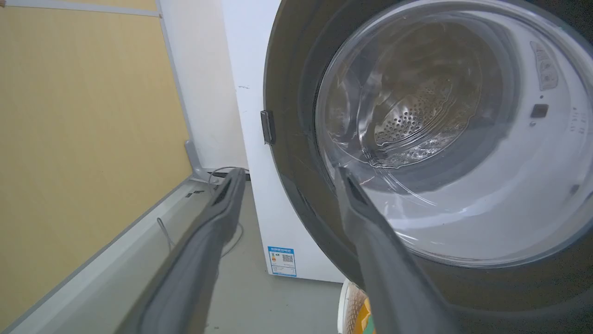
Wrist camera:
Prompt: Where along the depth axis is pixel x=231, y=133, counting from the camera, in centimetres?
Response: 108.4 cm.

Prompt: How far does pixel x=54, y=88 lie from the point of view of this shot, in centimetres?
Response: 57.0 cm.

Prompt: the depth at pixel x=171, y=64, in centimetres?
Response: 95.8 cm.

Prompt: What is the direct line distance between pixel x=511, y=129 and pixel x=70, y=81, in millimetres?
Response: 1040 mm.

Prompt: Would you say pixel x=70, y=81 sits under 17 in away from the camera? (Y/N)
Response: N.

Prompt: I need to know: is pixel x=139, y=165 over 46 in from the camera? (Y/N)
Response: N.

